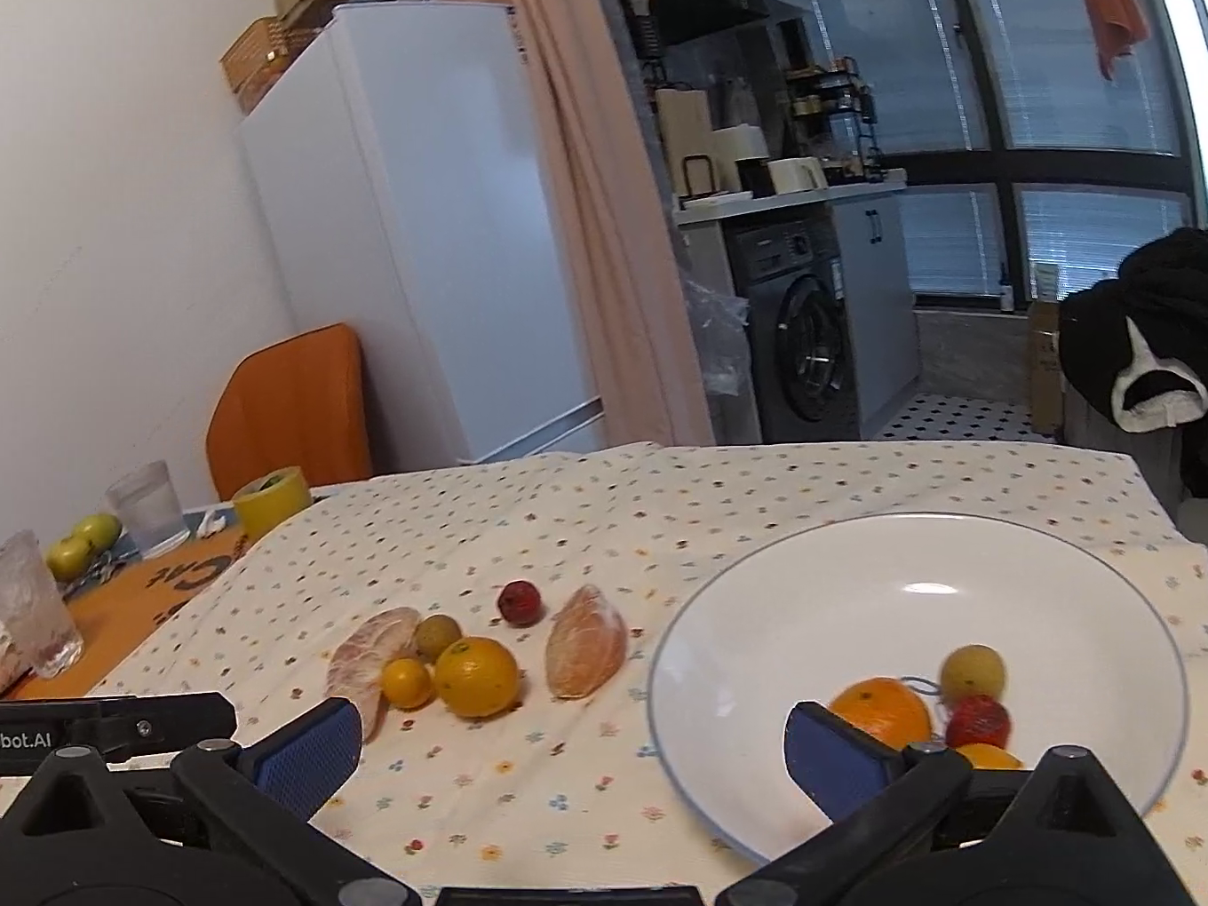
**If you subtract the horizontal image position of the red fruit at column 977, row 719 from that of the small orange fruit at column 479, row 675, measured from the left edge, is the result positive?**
No.

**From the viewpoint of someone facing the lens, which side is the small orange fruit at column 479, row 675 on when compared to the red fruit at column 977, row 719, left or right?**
Right.

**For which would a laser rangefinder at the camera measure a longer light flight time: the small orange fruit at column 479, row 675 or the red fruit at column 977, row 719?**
The small orange fruit.

